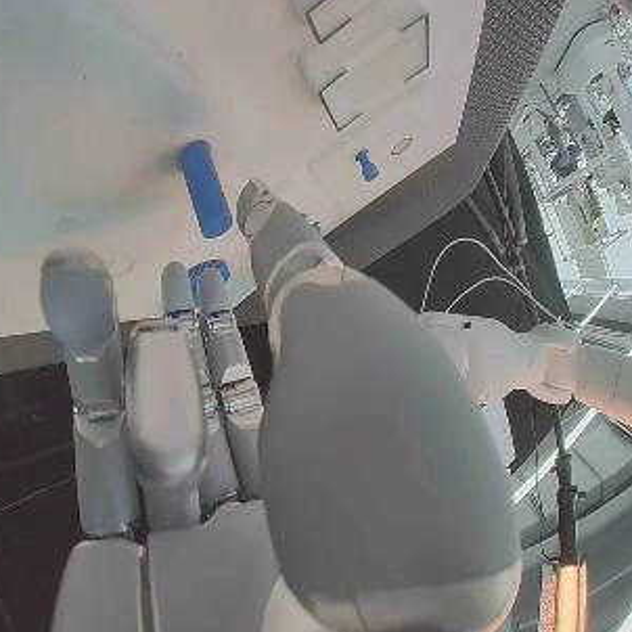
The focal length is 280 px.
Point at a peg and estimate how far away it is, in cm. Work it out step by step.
Pixel: (201, 187)
Opposite edges: (190, 143), (219, 234)
Apparent span = √((219 - 190)² + (234 - 143)²) = 96 px
Physical span ≈ 4.5 cm
Depth = focal length · physical span / apparent span = 280 · 4.5 / 96 = 13.1 cm
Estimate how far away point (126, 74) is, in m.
0.081
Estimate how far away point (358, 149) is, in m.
0.216
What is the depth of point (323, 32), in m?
0.098
